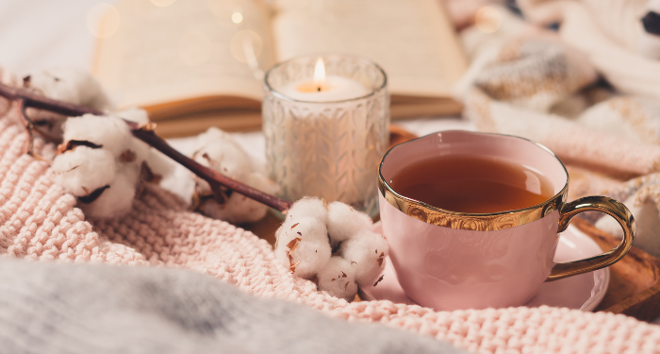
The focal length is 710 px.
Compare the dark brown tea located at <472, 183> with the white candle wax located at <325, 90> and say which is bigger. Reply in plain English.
Larger one: the dark brown tea.
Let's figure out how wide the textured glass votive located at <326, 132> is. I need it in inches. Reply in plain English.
About 2.8 inches.
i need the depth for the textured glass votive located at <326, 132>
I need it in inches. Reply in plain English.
Maybe 15.5 inches.
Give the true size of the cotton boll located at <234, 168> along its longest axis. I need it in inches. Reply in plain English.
I'd guess 2.2 inches.
